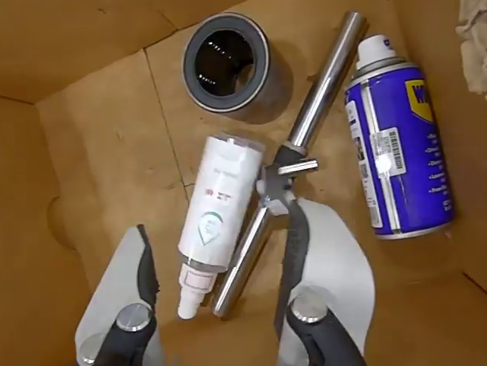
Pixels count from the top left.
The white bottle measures 0.04 m across.
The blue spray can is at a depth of 0.20 m.
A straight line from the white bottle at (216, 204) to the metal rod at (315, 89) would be 0.10 m long.
